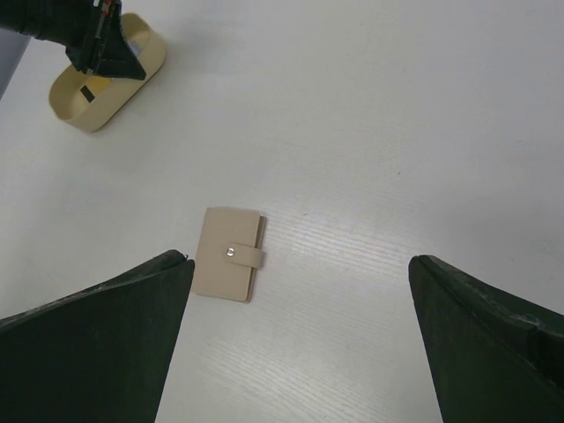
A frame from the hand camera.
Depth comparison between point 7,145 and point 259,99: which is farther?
My answer is point 7,145.
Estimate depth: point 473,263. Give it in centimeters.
I'd estimate 37.3 centimeters.
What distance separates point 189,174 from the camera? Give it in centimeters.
That's 51.7 centimeters.
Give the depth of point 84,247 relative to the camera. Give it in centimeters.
The depth is 54.9 centimeters.
